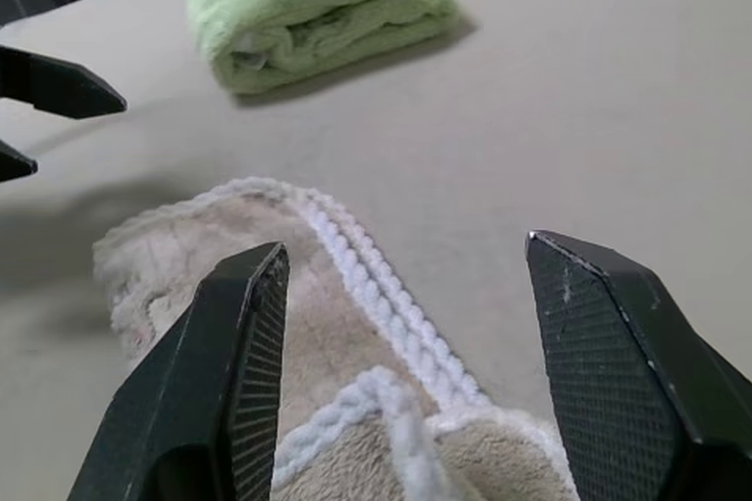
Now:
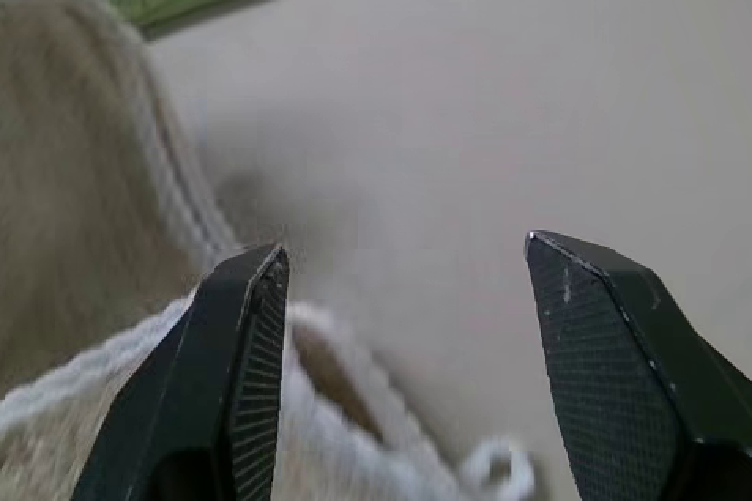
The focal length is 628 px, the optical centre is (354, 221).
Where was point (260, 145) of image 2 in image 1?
[436, 207]
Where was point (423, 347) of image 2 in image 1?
hidden
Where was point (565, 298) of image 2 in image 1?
on the gripper
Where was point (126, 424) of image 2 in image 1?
on the gripper
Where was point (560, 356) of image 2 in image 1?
on the gripper
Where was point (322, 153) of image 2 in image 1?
[502, 220]
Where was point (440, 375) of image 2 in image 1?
hidden
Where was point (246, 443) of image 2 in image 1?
on the gripper
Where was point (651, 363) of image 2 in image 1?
on the gripper
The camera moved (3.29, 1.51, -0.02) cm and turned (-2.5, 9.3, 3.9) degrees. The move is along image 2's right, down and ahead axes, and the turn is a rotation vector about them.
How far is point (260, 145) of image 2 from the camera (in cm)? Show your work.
In image 1: (436, 207)
Lens distortion: small
Without the rotation = (436, 207) rotated by (2.5, -9.3, -3.9) degrees = (332, 178)
Parallax in x = 332 − 260 = 72 px
Pixels from centre = 332 − 354 = -22 px
Depth = (focal length × move right − pixels from centre × move ahead) ÷ parallax = (628 × 3.29 − (-22) × (-0.02)) ÷ 72 = (2066.12 − 0.44) ÷ 72 = 2065.68 ÷ 72 = 28.7 cm
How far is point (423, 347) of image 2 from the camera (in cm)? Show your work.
In image 1: hidden, so can't triangulate
Depth by eye ≈ 20.1 cm
